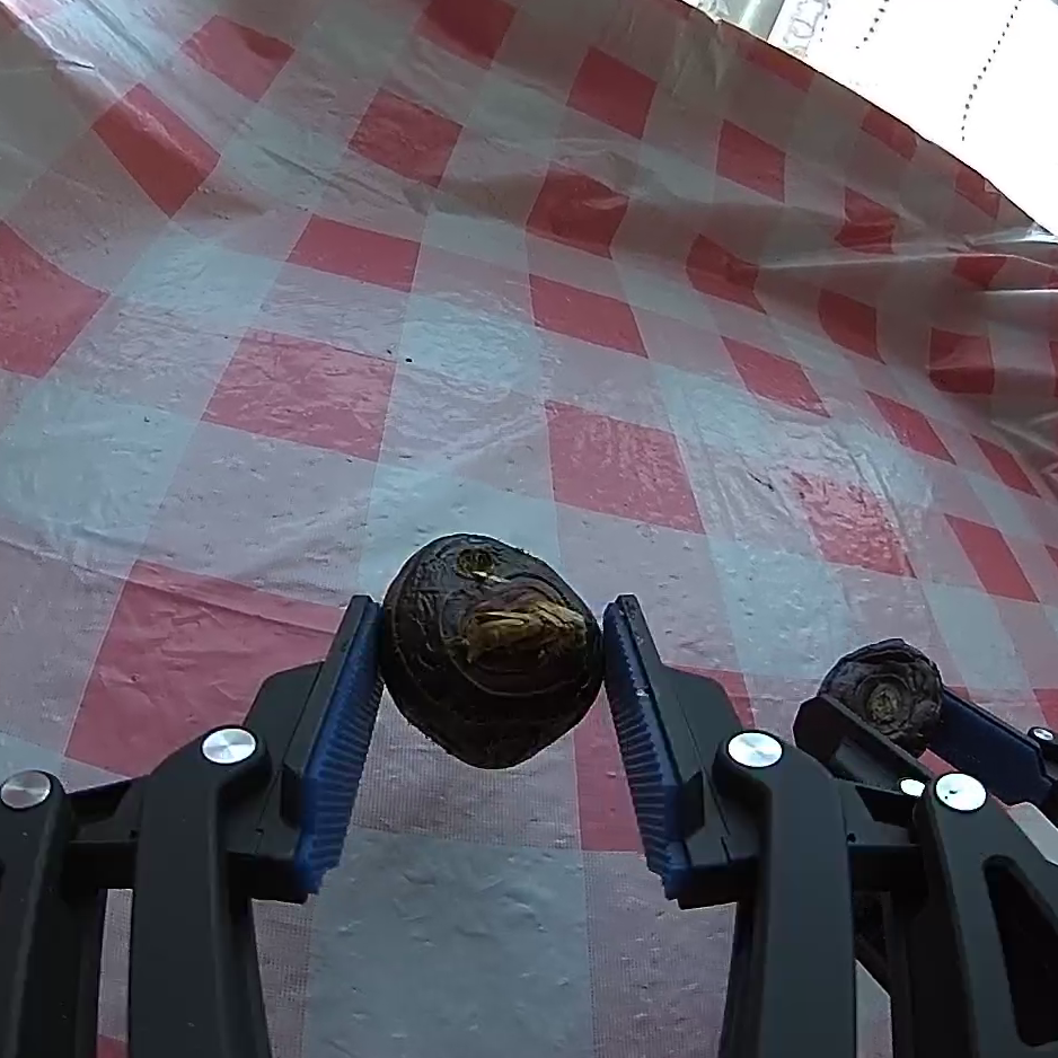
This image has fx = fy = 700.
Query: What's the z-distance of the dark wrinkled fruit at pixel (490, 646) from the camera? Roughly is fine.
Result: About 11 centimeters.
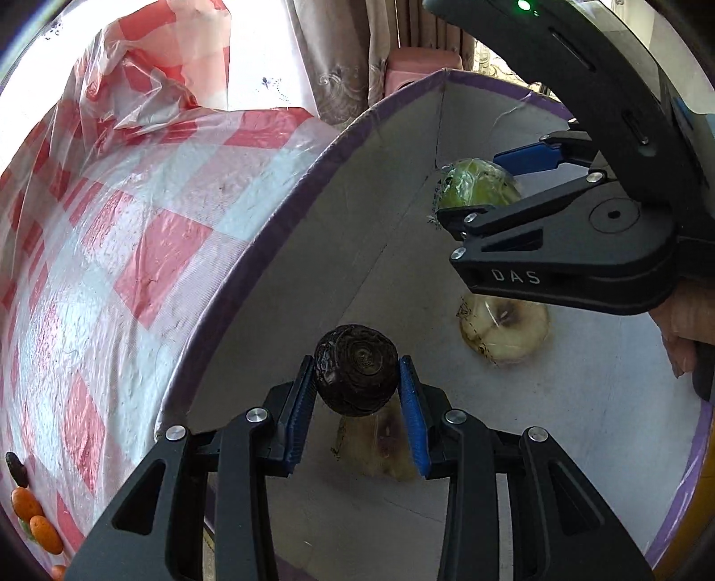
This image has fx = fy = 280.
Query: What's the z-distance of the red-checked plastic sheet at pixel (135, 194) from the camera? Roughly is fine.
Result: About 14 centimeters.
